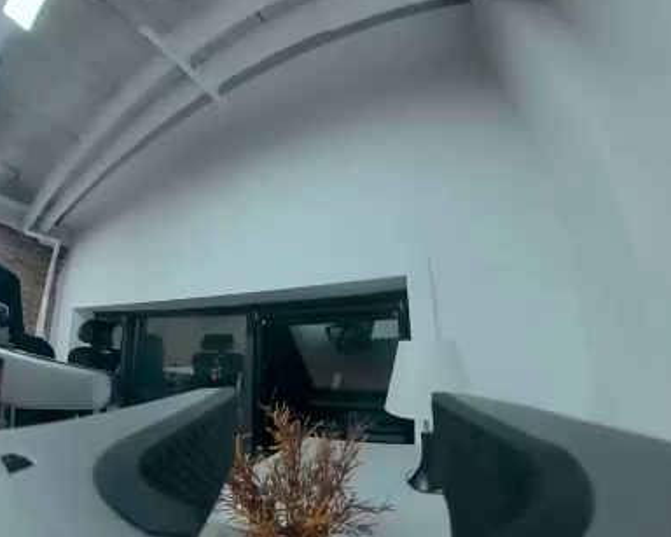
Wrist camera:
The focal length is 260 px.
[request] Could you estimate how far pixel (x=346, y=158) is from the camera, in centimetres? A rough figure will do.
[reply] The camera is separated from pixel (x=346, y=158) by 120 centimetres.
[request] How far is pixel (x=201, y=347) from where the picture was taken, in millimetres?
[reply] The distance between the lens and pixel (x=201, y=347) is 1697 millimetres.
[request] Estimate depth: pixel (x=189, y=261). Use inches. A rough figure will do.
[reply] The distance from the camera to pixel (x=189, y=261) is 58 inches.
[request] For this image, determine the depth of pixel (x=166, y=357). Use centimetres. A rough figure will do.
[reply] The distance between the lens and pixel (x=166, y=357) is 185 centimetres.
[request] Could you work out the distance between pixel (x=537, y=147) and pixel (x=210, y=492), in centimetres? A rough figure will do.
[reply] Between pixel (x=537, y=147) and pixel (x=210, y=492), the distance is 122 centimetres.
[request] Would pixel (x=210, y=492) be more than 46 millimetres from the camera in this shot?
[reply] yep
